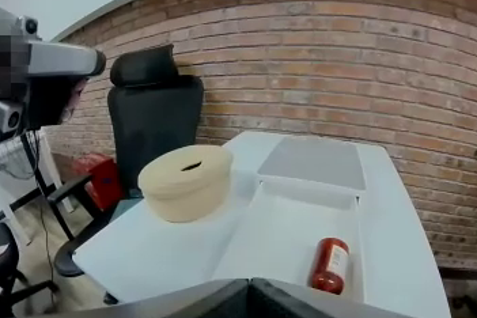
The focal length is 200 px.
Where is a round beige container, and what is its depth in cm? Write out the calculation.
Position in the image: (182, 178)
Edges: (147, 203), (231, 164)
Span in pixels = sqrt((231 - 147)^2 + (203 - 164)^2) = 93 px
True span: about 18.4 cm
Depth = focal length * true span / span in pixels = 200 * 18.4 / 93 = 39.6 cm
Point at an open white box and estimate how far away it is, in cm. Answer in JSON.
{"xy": [267, 226], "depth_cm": 35.3}
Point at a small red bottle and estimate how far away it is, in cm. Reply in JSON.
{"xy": [329, 262], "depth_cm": 23.6}
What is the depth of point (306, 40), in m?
0.691
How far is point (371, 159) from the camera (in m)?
0.643
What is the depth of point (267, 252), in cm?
30.9
